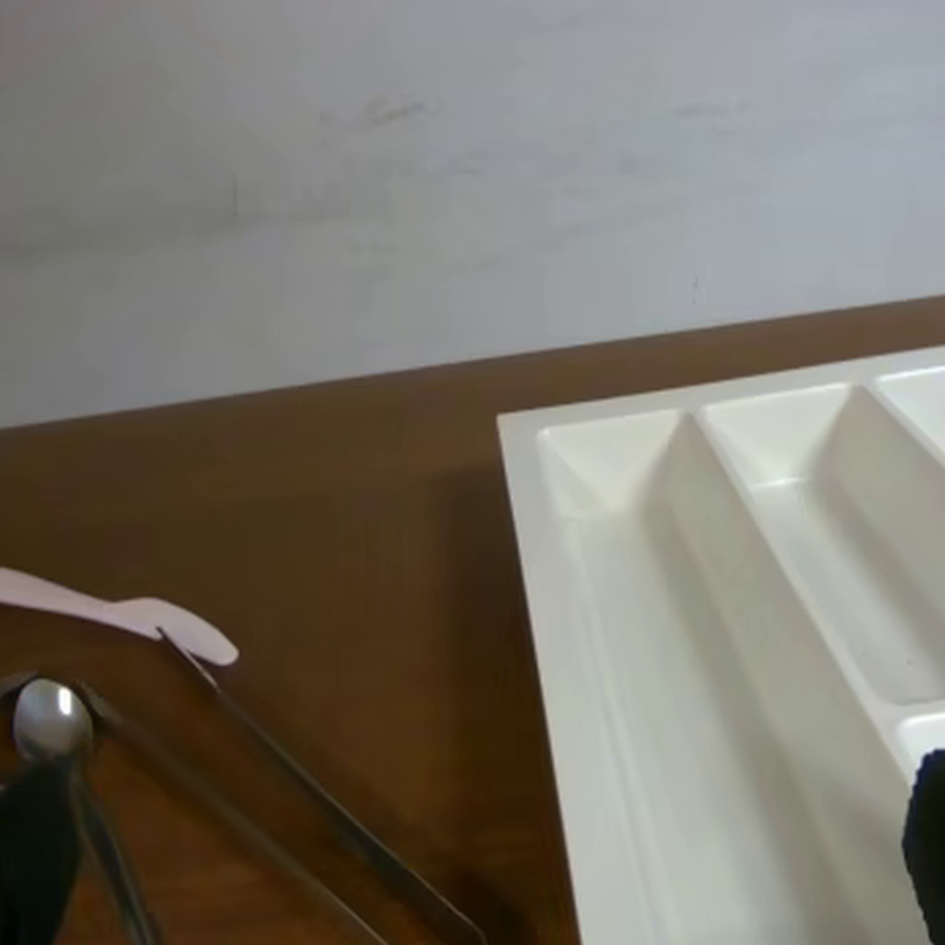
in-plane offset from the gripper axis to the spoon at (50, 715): Left by 17.5 centimeters, down by 15.8 centimeters.
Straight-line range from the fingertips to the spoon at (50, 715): 30.8 centimeters.
